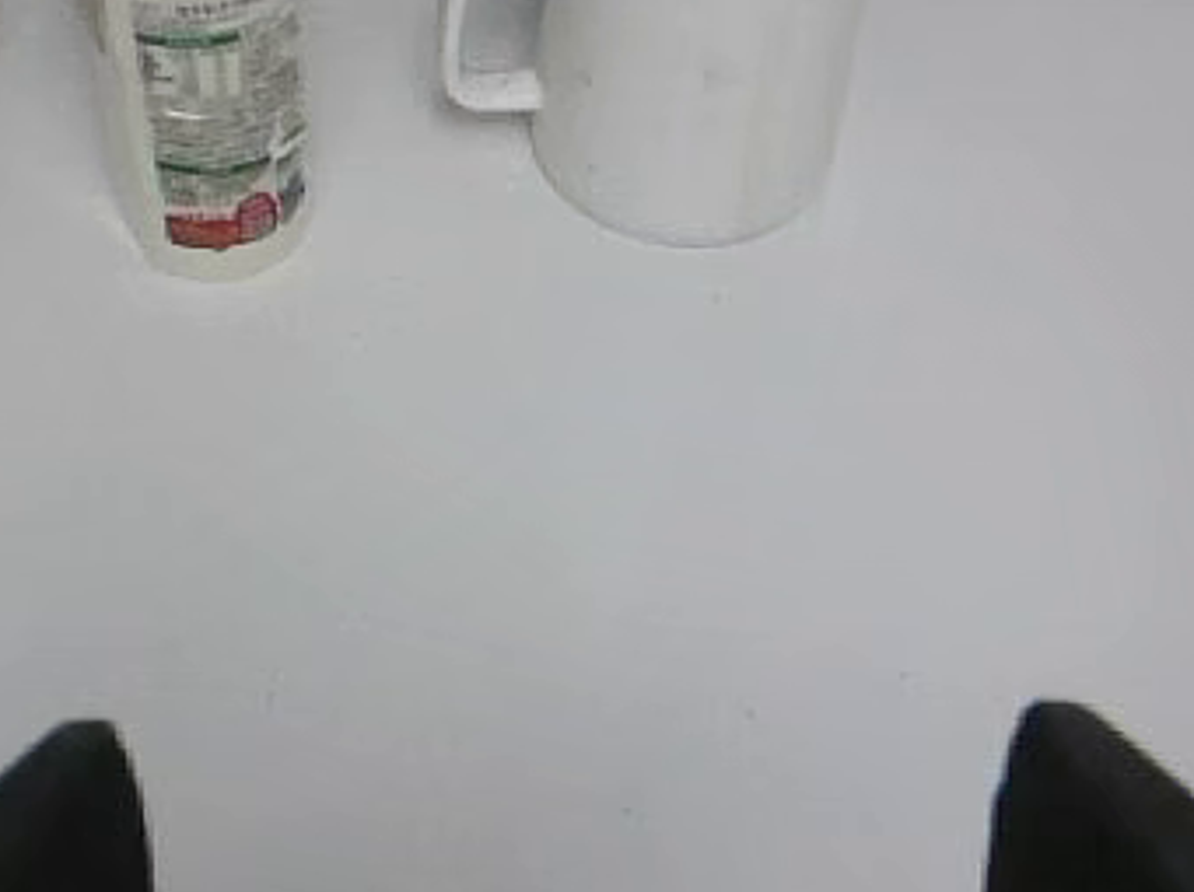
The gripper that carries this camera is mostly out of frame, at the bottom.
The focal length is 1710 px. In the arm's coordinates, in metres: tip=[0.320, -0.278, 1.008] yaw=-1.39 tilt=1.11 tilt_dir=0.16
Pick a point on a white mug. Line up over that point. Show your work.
White mug: at (681, 99)
Where the gripper would land: below the picture
Error right in the picture ≈ 0.041 m
Error up in the picture ≈ 0.306 m
Picture right, in the arm's axes = (cos(yaw), sin(yaw)) = (cos(-1.39), sin(-1.39)) = (0.180, -0.984)
Picture up, in the arm's axes = (-sin(yaw), cos(yaw)) = (0.984, 0.180)
Move = error right · picture right + error up · picture up = 0.041 · (0.180, -0.984) + 0.306 · (0.984, 0.180) = (0.308, 0.015) m
Target = tip + move = (0.320, -0.278) + (0.308, 0.015) = (0.628, -0.263) m
Distance to move = √(0.308² + 0.015²) = 0.308 m
Lined up already (within 0.02 m)? 0.308 ≥ 0.02, so no
